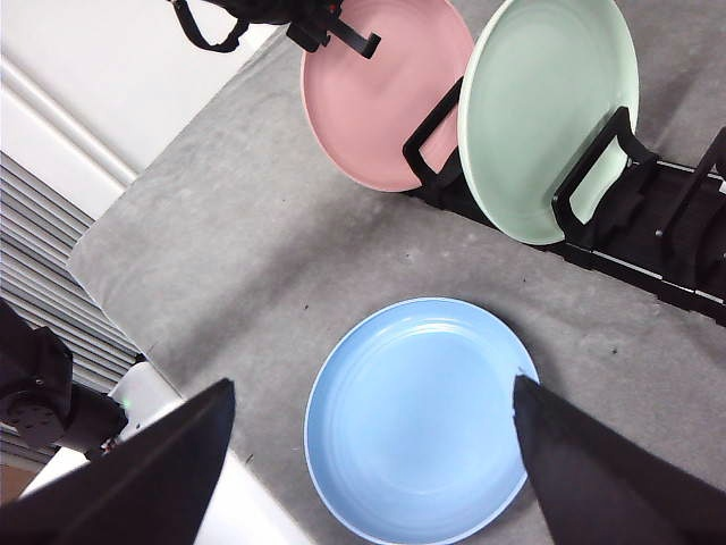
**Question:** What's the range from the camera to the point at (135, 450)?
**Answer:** 9 centimeters.

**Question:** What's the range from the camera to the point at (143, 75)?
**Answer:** 144 centimeters.

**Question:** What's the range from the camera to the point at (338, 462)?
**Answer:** 43 centimeters.

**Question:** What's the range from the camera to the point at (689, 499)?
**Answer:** 7 centimeters.

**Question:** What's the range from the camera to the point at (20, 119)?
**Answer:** 130 centimeters.

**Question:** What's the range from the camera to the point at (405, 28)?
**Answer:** 52 centimeters.

